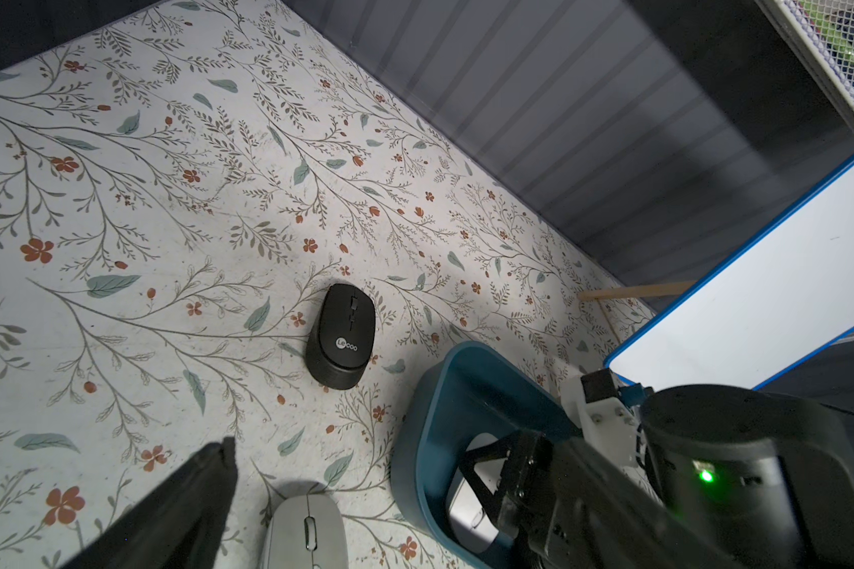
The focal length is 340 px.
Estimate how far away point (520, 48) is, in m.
0.503
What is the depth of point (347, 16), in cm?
54.6
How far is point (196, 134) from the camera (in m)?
0.354
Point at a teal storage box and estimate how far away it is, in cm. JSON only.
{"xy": [474, 397], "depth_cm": 38.9}
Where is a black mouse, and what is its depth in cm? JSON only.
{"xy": [342, 334], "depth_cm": 31.1}
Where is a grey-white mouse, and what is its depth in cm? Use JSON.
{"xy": [305, 534], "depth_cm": 23.3}
